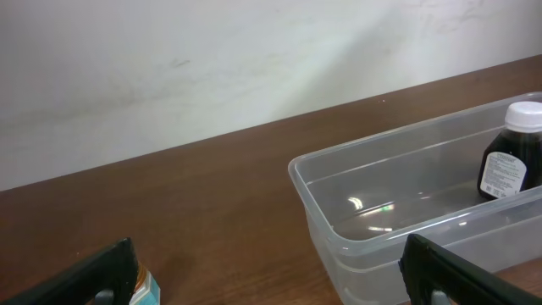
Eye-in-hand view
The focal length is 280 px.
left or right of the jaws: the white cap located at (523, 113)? Right.
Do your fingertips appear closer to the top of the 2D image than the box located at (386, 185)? No.
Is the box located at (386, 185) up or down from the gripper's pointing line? Down.
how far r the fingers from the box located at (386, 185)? Roughly 27.6 centimeters.
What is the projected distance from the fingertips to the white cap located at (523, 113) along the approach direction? Roughly 17.8 centimeters.
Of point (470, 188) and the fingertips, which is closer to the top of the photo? Point (470, 188).
